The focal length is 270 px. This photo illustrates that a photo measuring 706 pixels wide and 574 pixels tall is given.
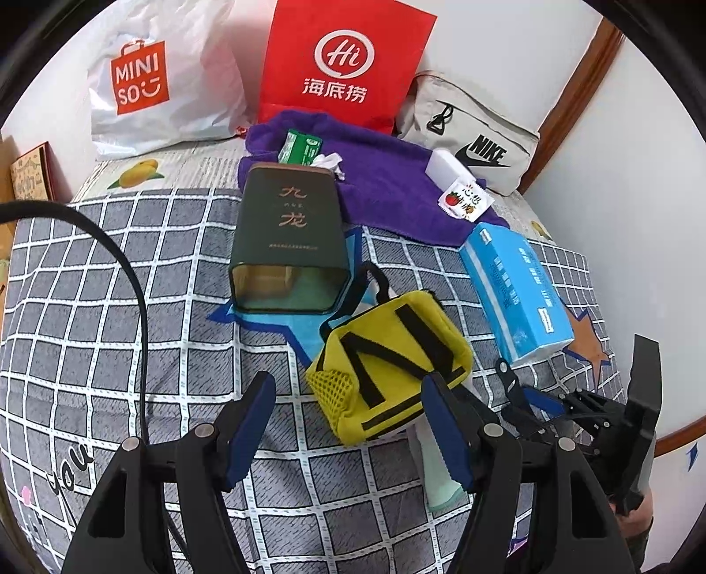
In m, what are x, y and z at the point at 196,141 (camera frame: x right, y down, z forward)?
(-0.230, -0.251, 0.307)

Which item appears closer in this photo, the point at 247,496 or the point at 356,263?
the point at 247,496

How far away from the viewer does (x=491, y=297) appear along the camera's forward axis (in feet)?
0.87

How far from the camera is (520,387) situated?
0.23 metres

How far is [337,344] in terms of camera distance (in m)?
0.17

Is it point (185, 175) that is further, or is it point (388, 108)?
point (388, 108)

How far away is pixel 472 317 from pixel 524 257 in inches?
3.80

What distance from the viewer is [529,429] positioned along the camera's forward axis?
18.6 centimetres

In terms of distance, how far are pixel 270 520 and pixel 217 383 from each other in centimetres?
9.8

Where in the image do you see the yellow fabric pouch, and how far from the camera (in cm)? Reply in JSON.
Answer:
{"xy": [388, 353], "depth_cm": 16.9}

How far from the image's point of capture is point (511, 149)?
0.41m

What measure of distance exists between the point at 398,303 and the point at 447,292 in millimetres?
110

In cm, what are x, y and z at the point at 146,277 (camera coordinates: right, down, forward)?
(-17.5, -2.6, 18.6)

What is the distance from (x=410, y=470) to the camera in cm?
17.1

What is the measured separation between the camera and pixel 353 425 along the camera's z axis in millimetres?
143

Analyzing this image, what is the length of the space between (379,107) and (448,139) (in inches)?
5.36

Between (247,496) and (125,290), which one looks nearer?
(247,496)

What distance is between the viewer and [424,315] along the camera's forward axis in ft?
0.59
